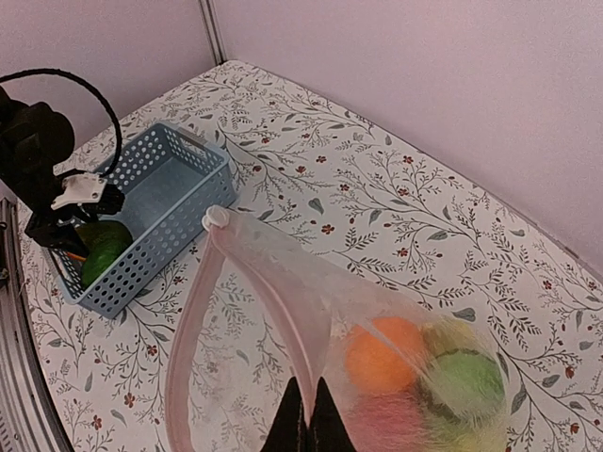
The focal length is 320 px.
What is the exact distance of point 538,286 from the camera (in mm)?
353

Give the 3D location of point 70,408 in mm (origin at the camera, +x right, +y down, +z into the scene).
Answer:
(-315, 250, 305)

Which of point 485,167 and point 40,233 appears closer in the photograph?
point 40,233

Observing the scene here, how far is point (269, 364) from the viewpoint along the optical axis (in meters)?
0.34

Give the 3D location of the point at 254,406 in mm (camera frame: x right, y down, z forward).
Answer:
(-53, 201, 312)

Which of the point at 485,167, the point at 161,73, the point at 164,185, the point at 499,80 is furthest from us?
the point at 161,73

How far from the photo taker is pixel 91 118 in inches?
26.68

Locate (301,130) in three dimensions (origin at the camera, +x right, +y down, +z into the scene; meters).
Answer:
(-0.002, -0.173, 0.581)

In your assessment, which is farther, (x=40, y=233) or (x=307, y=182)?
(x=307, y=182)

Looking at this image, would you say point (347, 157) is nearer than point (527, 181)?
No

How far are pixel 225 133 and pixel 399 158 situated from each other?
33.2 centimetres

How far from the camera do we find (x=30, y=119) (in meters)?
0.23

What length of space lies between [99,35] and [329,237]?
2.350ft

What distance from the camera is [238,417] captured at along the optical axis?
0.996ft

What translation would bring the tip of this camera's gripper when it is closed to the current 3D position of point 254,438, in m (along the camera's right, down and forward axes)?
(-0.053, 0.178, 0.196)

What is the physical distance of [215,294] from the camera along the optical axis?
400 millimetres

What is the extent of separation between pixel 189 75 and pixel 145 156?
437 millimetres

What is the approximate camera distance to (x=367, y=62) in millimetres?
507

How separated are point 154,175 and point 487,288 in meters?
0.57

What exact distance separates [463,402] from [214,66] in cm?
98.9

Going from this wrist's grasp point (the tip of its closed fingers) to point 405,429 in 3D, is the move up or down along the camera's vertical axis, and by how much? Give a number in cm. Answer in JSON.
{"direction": "down", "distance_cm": 15.2}

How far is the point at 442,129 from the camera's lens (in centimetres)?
47.9

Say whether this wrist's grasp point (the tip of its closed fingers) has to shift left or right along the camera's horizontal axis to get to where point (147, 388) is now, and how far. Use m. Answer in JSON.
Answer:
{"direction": "left", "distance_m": 0.192}

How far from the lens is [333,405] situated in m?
0.07

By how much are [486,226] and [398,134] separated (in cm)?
24.1

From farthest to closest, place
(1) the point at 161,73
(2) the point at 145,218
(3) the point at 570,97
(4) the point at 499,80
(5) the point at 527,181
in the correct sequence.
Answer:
(1) the point at 161,73 → (2) the point at 145,218 → (5) the point at 527,181 → (4) the point at 499,80 → (3) the point at 570,97

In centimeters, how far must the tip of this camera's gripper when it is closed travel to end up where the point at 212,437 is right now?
28.7
